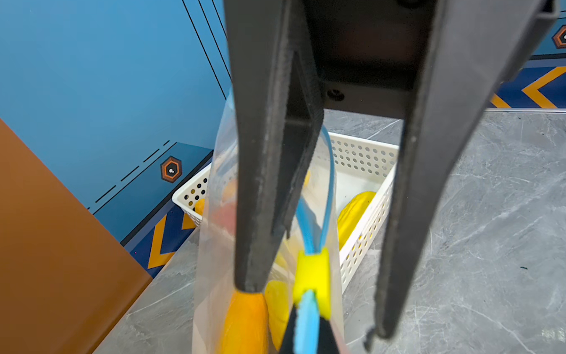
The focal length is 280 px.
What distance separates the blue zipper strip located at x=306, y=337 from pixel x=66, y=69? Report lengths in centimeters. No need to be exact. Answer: 48 cm
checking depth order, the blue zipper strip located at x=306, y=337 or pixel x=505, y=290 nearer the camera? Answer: the blue zipper strip located at x=306, y=337
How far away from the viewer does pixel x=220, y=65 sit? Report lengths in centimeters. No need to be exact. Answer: 61 cm
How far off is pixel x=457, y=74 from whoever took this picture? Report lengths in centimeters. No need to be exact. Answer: 6 cm
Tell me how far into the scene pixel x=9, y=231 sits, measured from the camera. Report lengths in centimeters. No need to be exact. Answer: 39 cm
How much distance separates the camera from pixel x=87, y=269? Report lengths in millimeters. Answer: 464 mm
